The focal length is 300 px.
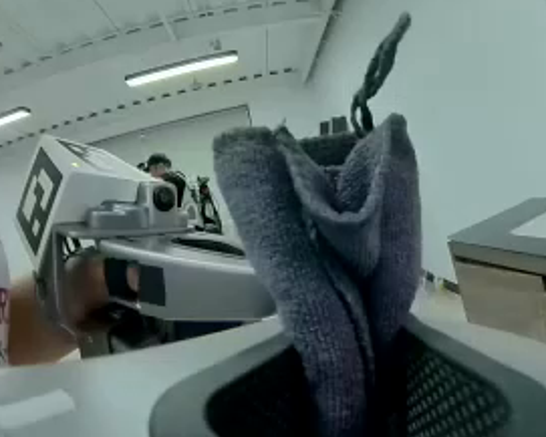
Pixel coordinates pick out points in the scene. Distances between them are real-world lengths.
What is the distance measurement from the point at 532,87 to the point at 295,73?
157.66 inches

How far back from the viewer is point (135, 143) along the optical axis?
447.5 centimetres

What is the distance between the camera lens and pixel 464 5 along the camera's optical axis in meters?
1.03

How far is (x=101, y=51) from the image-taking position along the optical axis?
104.12 inches

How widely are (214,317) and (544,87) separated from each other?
1.32 metres

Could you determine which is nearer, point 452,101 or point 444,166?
point 452,101

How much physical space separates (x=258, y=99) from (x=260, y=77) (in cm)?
35.4

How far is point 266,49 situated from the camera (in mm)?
3563

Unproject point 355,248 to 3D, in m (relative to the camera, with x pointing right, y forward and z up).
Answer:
(0.022, 0.083, -0.009)

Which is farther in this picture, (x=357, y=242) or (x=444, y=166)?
(x=444, y=166)

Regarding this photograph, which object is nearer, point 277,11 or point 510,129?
point 510,129

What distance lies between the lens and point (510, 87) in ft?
3.12

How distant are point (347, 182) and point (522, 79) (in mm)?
1356

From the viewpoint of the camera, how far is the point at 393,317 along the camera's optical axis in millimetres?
87

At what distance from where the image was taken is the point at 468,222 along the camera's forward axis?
62.19 inches

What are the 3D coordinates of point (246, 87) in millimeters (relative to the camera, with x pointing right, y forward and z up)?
(-459, 4394, 1926)

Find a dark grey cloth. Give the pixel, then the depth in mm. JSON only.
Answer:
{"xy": [325, 242], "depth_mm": 86}

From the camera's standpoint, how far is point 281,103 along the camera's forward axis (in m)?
4.44
